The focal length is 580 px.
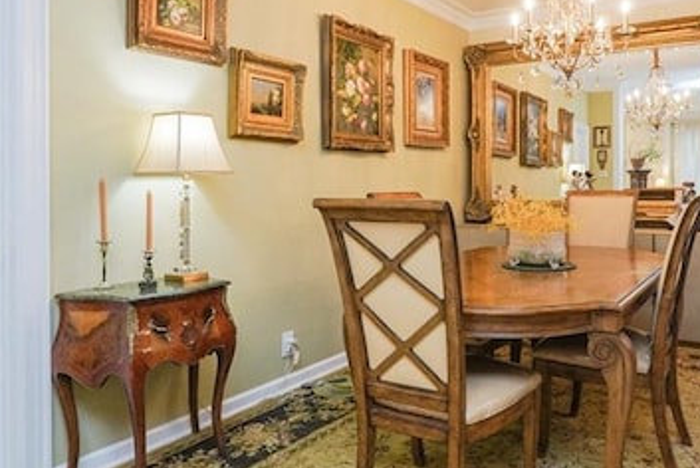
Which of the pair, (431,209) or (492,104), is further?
(492,104)

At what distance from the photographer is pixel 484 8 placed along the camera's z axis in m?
4.70

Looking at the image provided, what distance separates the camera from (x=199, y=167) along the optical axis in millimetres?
2463

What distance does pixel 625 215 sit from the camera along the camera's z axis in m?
3.21

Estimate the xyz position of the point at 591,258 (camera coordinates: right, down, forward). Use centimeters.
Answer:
(118, 12, 270)

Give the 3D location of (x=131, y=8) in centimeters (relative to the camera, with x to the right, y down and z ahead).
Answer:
(-89, -94, 250)

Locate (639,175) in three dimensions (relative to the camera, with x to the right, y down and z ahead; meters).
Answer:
(2.40, -0.48, 4.47)

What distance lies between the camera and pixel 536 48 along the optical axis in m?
2.97

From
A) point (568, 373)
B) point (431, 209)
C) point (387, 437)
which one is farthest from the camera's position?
point (387, 437)

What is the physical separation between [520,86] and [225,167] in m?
3.45

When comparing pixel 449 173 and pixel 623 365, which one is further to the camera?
pixel 449 173

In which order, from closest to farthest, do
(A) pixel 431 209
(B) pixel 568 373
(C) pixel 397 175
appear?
(A) pixel 431 209
(B) pixel 568 373
(C) pixel 397 175

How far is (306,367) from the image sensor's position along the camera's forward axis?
11.3 feet

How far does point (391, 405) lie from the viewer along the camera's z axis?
1883 mm

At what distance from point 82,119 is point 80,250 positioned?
0.51 metres

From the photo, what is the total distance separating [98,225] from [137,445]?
33.3 inches

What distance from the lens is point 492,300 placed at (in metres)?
1.82

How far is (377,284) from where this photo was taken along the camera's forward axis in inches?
70.2

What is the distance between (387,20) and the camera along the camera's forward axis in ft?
13.1

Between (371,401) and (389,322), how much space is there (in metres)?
0.30

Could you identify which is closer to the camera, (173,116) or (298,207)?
(173,116)

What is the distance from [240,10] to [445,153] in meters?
2.29

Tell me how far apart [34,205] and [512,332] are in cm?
175
